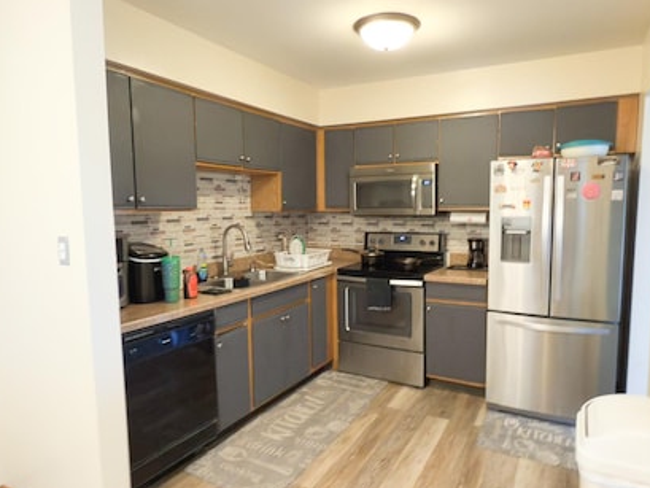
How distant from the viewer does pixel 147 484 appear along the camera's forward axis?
7.41ft

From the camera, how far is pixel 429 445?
8.50 feet

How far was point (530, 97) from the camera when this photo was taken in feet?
10.6

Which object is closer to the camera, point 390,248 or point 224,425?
point 224,425

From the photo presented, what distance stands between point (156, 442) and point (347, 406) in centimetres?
135

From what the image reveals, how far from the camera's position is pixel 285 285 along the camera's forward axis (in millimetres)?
3071

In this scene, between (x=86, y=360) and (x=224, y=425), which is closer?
(x=86, y=360)

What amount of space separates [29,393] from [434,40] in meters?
2.97

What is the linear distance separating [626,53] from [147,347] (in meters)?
3.47

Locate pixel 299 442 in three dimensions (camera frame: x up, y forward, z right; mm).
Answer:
(-1185, 2635, -148)

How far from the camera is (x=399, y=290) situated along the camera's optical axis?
3359mm

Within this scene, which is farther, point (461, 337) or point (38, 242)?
point (461, 337)

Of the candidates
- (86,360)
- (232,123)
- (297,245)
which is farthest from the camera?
(297,245)

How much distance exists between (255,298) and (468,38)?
2141 millimetres

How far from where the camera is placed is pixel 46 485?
6.69ft

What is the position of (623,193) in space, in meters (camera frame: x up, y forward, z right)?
(0.30, 2.57, 1.77)

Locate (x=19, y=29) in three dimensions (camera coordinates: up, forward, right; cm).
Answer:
(87, 183, -123)

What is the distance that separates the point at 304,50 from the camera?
3.05 metres

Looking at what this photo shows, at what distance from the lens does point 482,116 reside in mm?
3386

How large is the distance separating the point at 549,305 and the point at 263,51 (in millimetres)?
2557

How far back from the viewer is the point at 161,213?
2928 millimetres

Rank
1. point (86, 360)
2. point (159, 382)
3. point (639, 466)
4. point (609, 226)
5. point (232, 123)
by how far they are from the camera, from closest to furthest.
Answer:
point (639, 466), point (86, 360), point (159, 382), point (609, 226), point (232, 123)

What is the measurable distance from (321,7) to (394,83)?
4.82 feet
